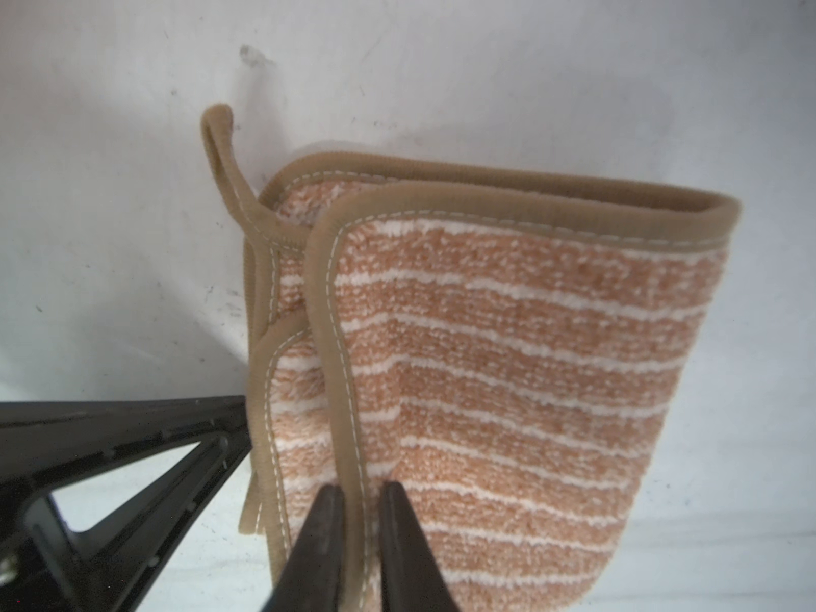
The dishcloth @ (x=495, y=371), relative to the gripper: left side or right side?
right
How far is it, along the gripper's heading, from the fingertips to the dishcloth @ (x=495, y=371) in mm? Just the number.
13
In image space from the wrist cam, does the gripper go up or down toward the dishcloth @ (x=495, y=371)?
up
